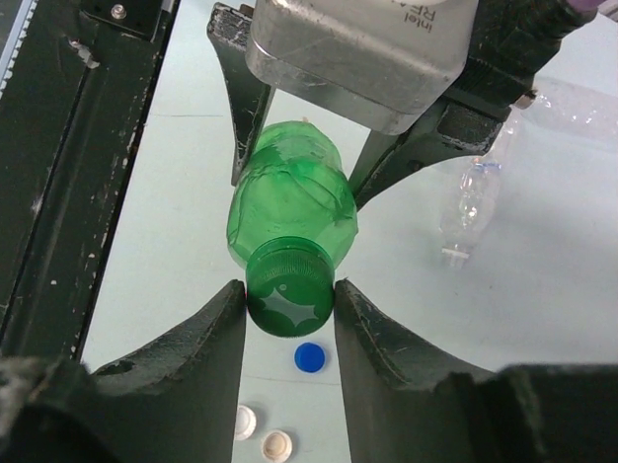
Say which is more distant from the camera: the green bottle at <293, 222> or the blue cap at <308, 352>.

blue cap

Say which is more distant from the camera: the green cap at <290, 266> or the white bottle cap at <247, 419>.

white bottle cap

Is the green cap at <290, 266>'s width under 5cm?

yes

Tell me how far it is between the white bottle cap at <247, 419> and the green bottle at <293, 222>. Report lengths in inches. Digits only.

12.0

